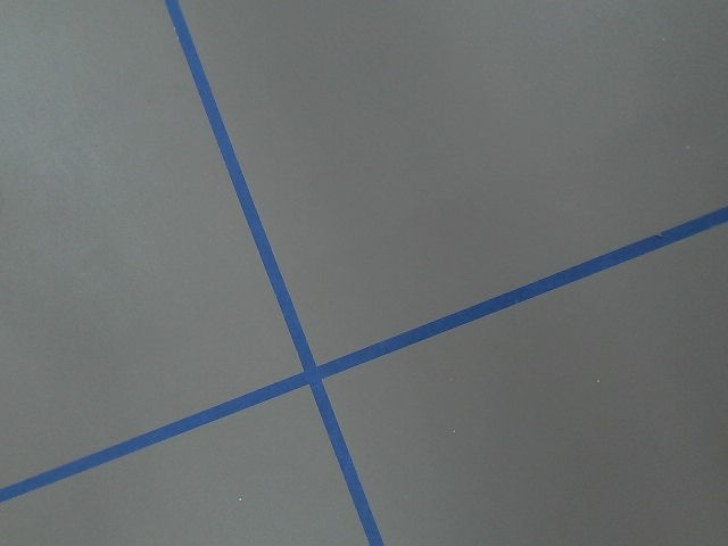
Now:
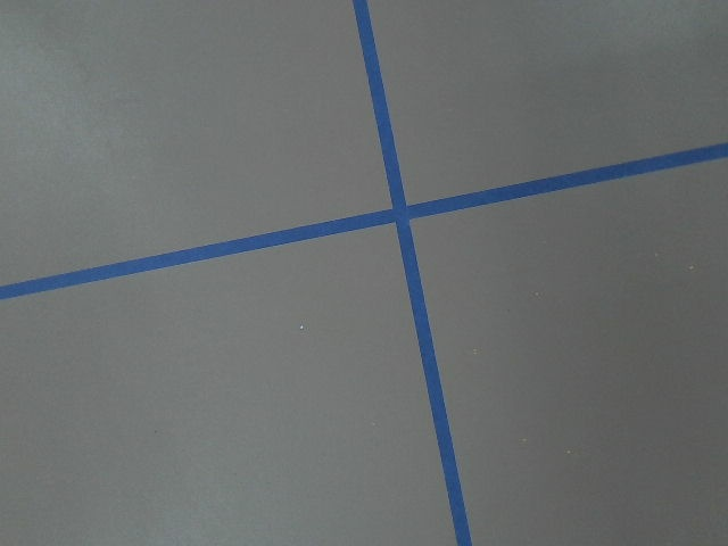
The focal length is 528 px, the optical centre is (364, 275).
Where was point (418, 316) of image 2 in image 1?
[347, 471]
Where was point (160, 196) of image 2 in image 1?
[90, 395]
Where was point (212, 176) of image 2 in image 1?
[133, 369]
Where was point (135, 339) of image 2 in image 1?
[91, 533]
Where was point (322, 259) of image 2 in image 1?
[247, 431]
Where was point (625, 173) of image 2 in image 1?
[516, 300]
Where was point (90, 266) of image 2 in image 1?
[39, 471]
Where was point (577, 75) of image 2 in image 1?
[452, 215]
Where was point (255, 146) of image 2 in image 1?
[167, 334]
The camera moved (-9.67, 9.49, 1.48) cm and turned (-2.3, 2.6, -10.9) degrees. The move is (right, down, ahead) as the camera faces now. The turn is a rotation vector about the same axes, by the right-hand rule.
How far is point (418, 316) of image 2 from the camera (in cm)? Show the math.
Same point in image 1: (347, 471)
Lens distortion: small
With the camera's turn undone = (347, 471) rotated by (2.3, -2.6, 10.9) degrees = (289, 439)
Shift in x = 289 - 418 = -129 px
Pixels from centre = 289 - 364 = -75 px
Depth = (focal length · move right - pixels from centre · move ahead) / shift = (528 · (-9.67) - (-75) · 1.48) / (-129) = (-5105.76 - (-111)) / (-129) = -4994.76 / (-129) = 38.7 cm
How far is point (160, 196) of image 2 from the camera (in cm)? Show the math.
Same point in image 1: (90, 395)
Lens distortion: small
With the camera's turn undone = (90, 395) rotated by (2.3, -2.6, 10.9) degrees = (45, 319)
Shift in y = 319 - 196 = 123 px
Pixels from centre = 319 - 275 = 44 px
Depth = (focal length · move down - pixels from centre · move ahead) / shift = (528 · 9.49 - 44 · 1.48) / 123 = (5010.72 - 65.12) / 123 = 4945.6 / 123 = 40.2 cm
